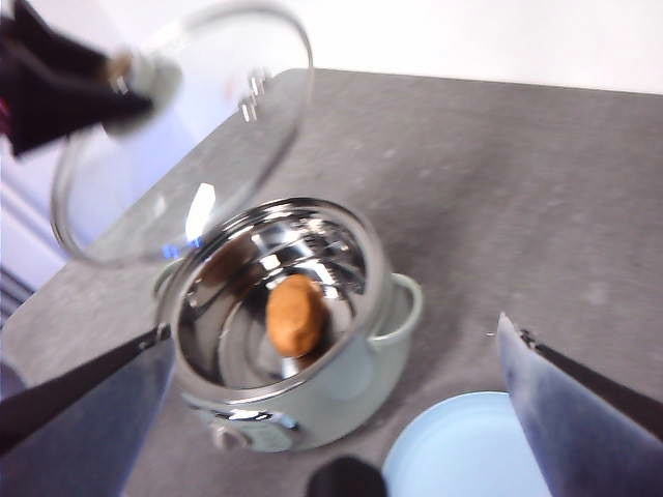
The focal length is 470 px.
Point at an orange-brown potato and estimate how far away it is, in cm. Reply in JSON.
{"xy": [296, 314], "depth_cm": 45.5}
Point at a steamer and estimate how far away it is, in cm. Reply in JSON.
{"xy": [281, 331], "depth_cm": 45.1}
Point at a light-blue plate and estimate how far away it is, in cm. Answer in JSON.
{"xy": [466, 449], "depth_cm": 42.3}
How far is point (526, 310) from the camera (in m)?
0.50
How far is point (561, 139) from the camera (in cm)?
63.7
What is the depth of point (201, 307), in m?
0.51
